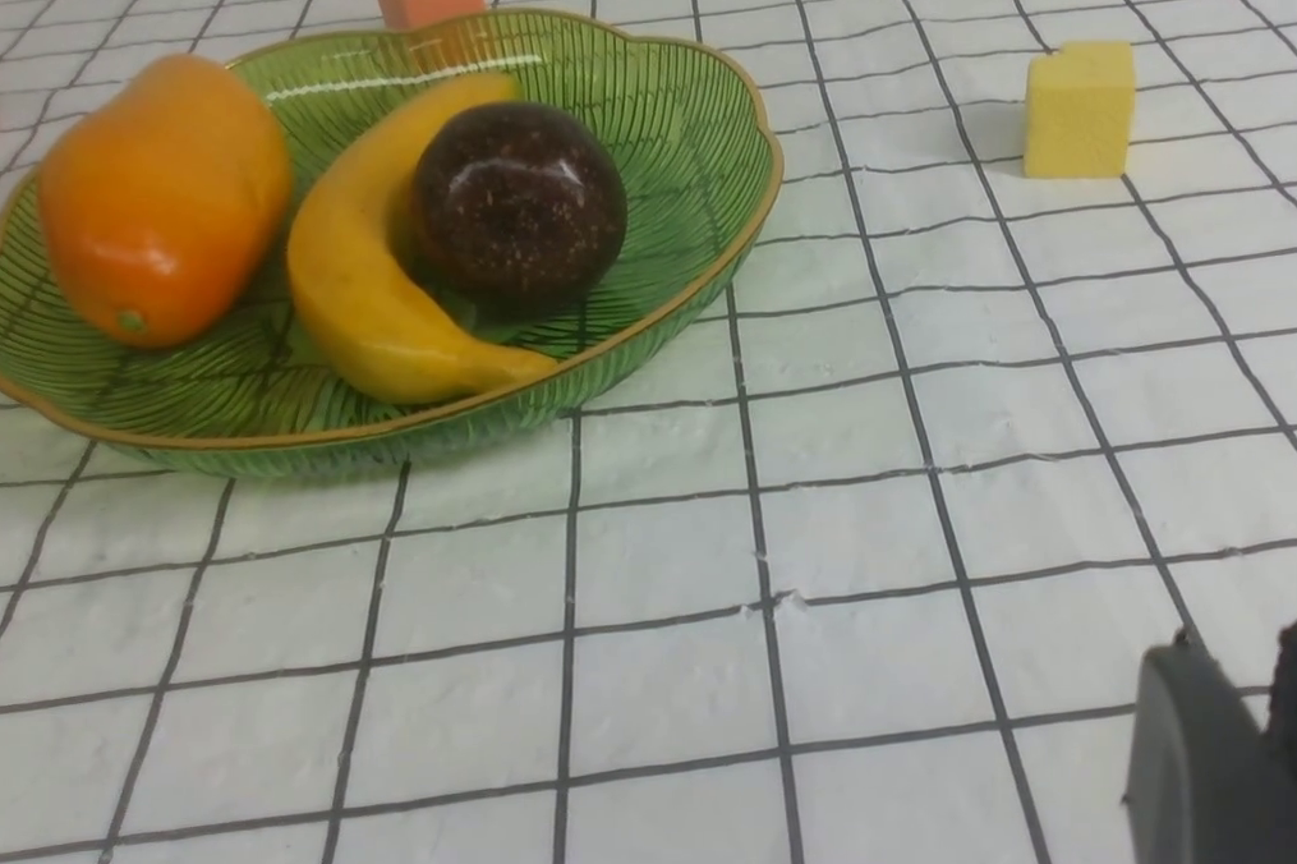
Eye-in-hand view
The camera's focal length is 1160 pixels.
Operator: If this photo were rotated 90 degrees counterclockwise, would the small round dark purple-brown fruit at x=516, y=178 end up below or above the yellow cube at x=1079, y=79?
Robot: Below
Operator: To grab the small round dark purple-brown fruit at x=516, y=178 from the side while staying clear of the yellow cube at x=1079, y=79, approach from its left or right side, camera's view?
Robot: Left
